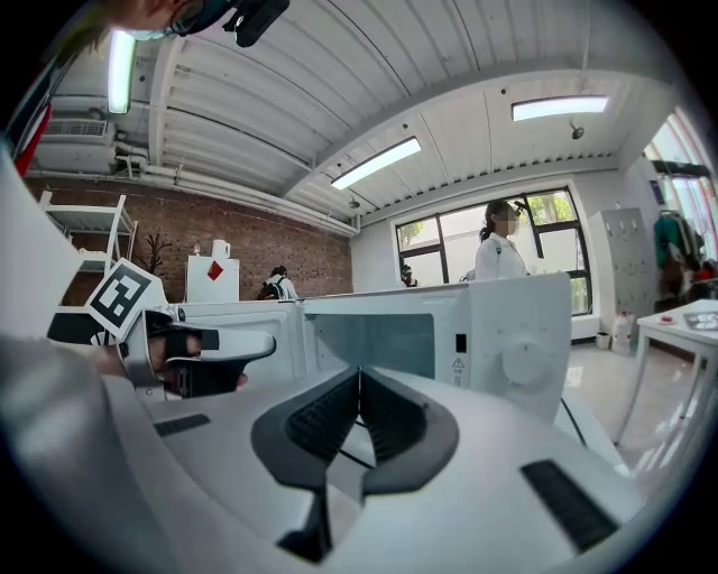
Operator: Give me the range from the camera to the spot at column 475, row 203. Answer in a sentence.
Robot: In camera coordinates, the spot at column 475, row 203 has a depth of 2.40 meters.
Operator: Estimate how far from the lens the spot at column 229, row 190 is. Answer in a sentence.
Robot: Looking through the camera, the spot at column 229, row 190 is about 1.66 meters away.
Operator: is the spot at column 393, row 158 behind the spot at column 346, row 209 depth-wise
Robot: no
